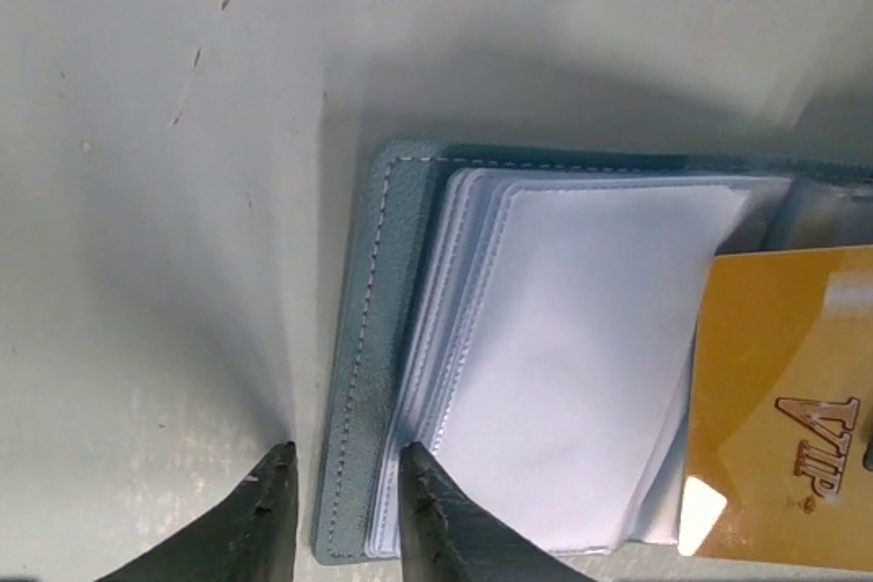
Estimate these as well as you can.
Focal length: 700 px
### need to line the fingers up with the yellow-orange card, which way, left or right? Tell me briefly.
Should be right.

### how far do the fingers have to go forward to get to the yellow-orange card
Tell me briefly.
Approx. 1.2 cm.

